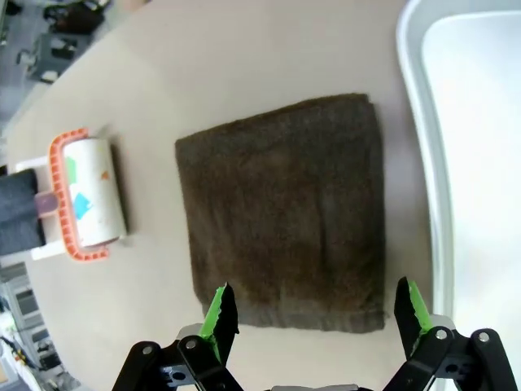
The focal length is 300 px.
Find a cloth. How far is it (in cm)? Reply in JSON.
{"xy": [286, 211], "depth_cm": 20.7}
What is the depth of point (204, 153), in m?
0.232
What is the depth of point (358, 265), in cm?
18.7
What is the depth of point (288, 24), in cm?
19.2
